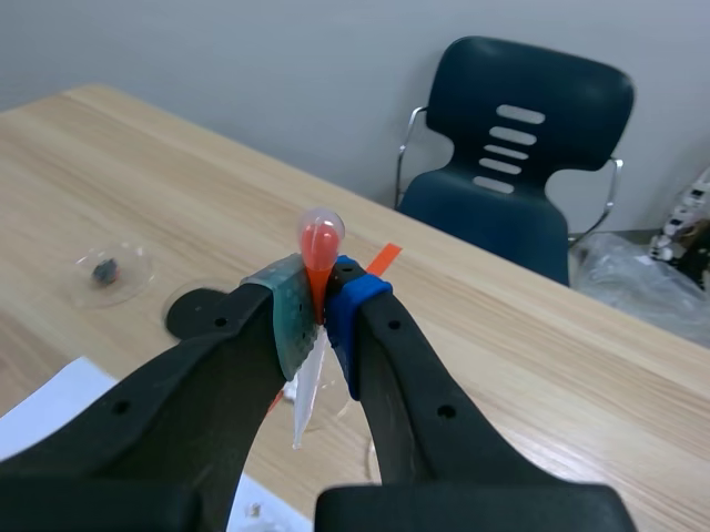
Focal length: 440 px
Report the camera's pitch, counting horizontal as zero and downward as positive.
46°

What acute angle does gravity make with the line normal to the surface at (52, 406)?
1°

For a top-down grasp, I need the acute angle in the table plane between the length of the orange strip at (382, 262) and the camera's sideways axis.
58°

